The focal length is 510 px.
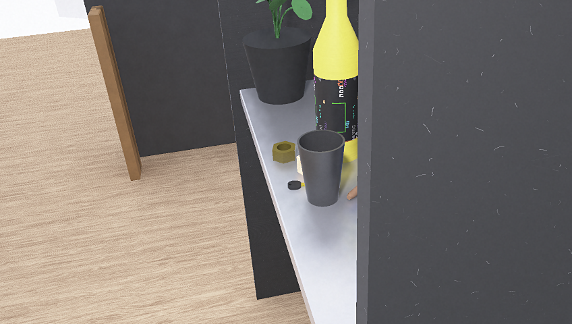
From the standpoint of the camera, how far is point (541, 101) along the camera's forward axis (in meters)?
0.247

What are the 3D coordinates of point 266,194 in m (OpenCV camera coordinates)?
(-0.060, 0.100, 1.594)

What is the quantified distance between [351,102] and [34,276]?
169.0 centimetres

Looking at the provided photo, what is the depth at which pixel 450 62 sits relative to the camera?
226 mm

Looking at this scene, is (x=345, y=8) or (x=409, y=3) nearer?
(x=409, y=3)

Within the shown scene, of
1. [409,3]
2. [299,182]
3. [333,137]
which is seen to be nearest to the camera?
[409,3]

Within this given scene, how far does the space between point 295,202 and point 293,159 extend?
0.122m

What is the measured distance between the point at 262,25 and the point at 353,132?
601mm

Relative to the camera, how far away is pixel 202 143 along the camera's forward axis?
2776mm

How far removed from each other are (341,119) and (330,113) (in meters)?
0.021

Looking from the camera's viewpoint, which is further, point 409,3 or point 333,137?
point 333,137

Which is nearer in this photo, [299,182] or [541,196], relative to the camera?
[541,196]

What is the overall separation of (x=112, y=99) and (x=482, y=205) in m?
2.253

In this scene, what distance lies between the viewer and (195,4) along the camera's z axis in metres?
2.410

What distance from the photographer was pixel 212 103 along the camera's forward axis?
267.4 centimetres

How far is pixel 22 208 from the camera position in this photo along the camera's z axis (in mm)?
2398

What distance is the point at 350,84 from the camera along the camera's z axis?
0.794m

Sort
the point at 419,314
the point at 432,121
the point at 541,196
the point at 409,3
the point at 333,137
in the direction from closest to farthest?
the point at 409,3 < the point at 432,121 < the point at 541,196 < the point at 419,314 < the point at 333,137

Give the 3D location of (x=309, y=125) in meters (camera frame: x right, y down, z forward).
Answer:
(0.046, -0.070, 0.989)

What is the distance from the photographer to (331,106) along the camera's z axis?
0.812 metres

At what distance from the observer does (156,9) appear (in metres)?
2.386

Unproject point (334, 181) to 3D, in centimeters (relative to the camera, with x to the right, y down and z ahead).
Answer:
(7.0, 2.9, 73.9)

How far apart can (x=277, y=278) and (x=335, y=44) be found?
117.2 cm
